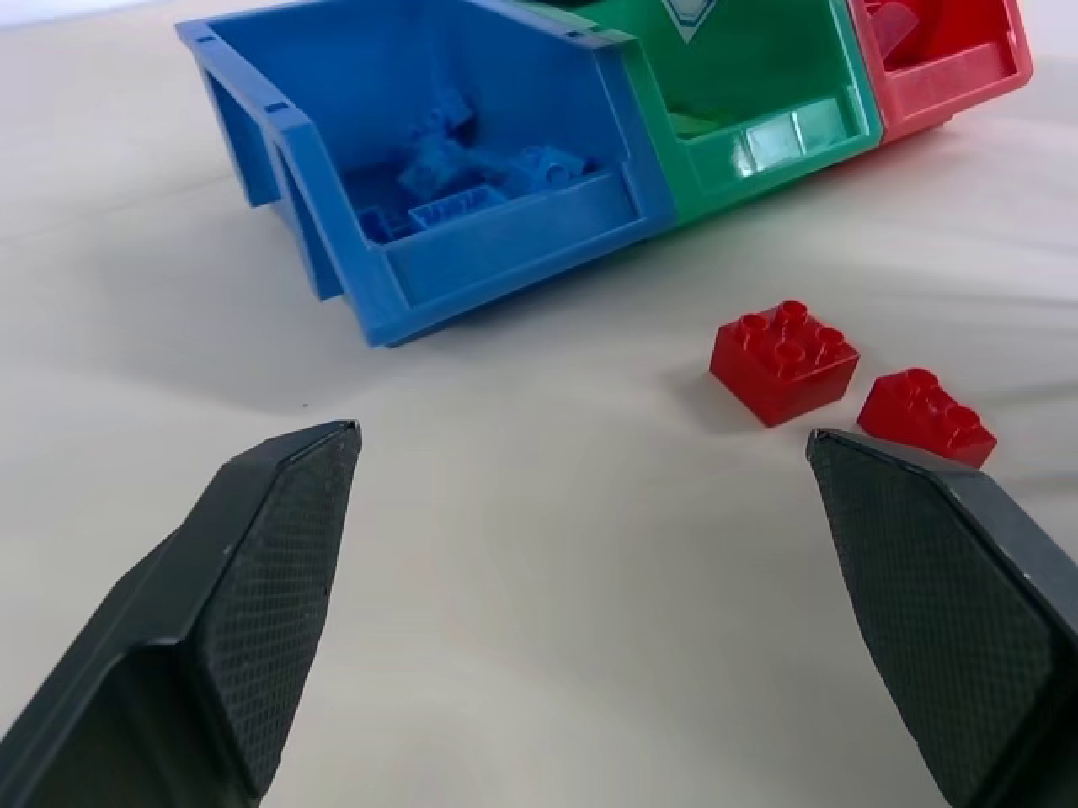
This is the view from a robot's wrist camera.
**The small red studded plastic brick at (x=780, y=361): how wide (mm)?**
42 millimeters

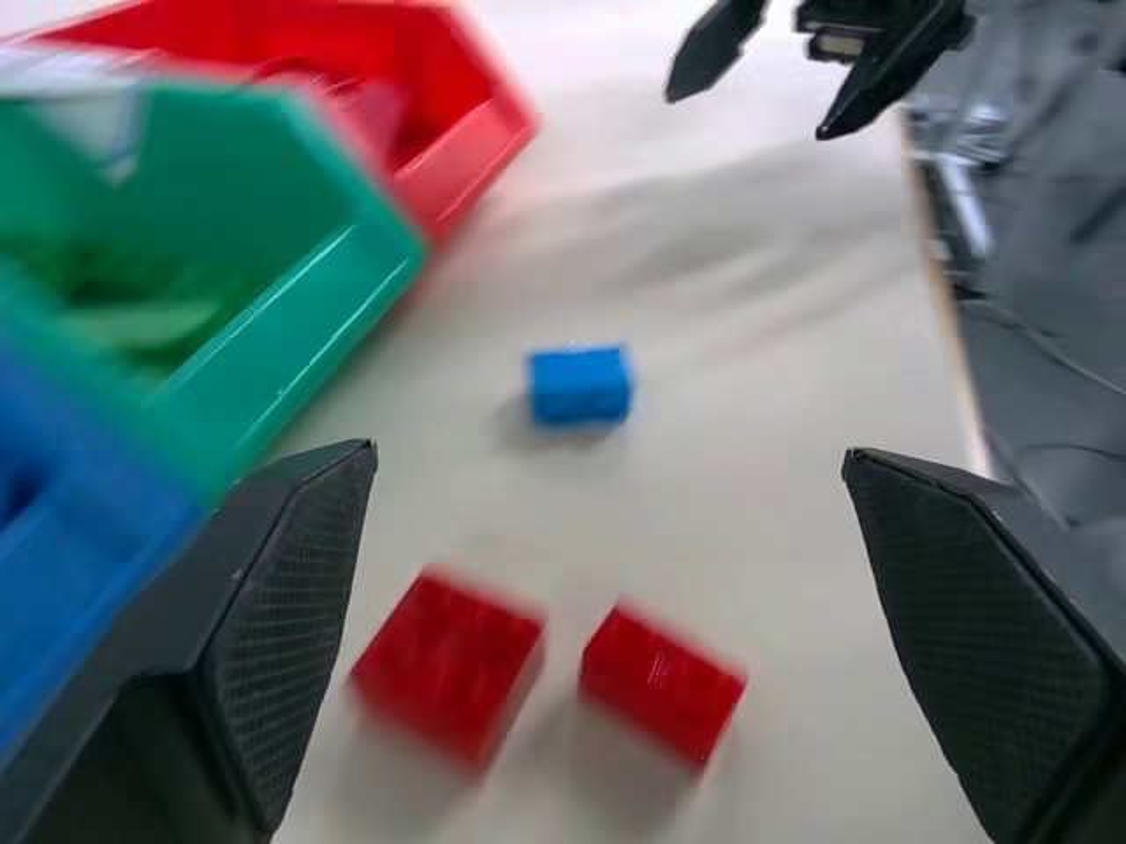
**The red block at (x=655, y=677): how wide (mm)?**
34 millimeters

